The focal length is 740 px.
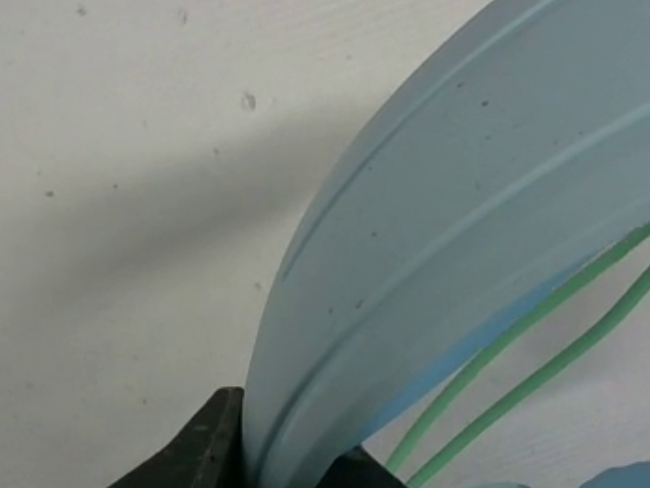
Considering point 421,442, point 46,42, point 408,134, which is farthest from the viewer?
point 421,442

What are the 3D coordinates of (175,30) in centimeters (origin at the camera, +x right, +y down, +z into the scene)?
(-6.7, -9.3, 32.9)

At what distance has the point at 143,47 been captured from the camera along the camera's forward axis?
32.8 cm

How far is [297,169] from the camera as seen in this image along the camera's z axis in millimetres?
336

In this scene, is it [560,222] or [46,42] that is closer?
[560,222]

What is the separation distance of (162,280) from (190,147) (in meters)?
0.061

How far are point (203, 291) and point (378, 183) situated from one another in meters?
0.248

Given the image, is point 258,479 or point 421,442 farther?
point 421,442

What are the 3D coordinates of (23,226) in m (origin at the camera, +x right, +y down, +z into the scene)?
(-0.136, -0.008, 0.324)

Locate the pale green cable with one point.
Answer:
(585, 342)

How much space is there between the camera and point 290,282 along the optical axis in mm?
107

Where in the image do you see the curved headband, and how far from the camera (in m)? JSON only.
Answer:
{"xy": [504, 169], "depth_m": 0.080}

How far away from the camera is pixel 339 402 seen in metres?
0.091

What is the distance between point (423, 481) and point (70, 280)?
191mm

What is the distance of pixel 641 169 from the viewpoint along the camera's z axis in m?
0.073

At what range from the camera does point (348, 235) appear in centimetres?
9.6

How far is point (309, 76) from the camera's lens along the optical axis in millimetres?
336

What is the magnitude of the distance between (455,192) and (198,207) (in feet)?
0.849

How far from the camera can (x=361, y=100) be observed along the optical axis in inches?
13.32
